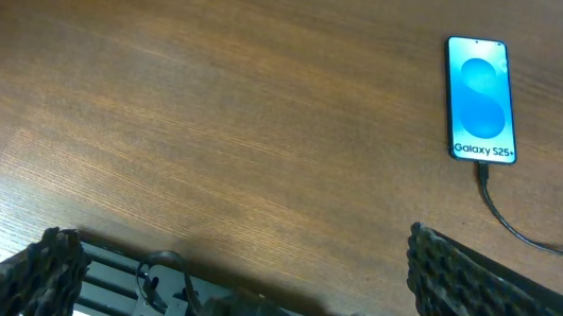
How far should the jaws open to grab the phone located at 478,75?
Looks like 8 cm.
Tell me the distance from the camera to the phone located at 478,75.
The phone located at 478,75 sits about 42 cm away.
